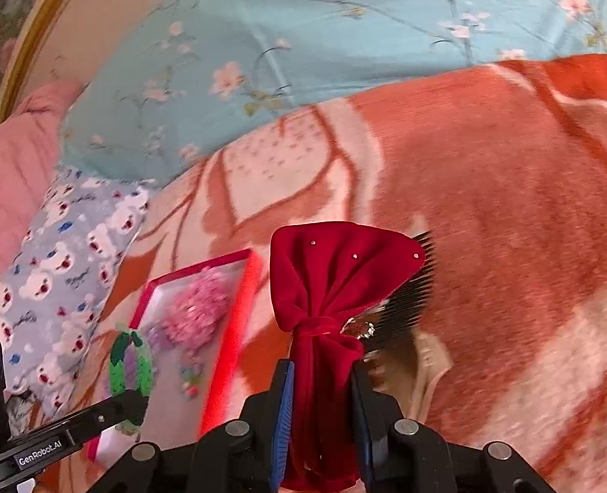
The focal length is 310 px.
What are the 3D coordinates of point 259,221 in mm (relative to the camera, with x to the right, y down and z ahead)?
(-61, -34, 428)

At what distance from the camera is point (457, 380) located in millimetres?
175

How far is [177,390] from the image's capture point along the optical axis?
0.995ft

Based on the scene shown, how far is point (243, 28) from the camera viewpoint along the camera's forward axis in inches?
15.28

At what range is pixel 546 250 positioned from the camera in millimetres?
191

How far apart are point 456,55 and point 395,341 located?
1.355 ft

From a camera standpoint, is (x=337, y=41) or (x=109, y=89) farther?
(x=109, y=89)

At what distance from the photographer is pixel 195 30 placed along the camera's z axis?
396 mm

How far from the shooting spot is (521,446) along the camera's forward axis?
11.7 cm

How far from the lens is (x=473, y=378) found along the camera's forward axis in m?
0.17

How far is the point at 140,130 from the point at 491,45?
639 millimetres

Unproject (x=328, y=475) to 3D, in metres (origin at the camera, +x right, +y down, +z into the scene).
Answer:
(0.008, 0.079, 0.088)

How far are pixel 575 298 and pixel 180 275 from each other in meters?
0.45

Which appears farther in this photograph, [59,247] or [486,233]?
[59,247]

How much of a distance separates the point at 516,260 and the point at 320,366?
18.7 centimetres

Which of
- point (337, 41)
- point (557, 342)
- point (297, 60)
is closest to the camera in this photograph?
point (557, 342)

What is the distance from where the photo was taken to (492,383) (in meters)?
0.16

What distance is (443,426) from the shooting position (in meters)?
0.16

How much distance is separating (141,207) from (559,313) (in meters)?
0.75

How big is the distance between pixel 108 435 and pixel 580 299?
0.52 m

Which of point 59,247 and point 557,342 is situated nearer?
point 557,342

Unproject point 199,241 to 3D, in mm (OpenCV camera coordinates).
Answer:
(-165, -10, 480)

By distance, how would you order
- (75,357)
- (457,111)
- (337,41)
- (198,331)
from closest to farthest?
(198,331)
(457,111)
(337,41)
(75,357)
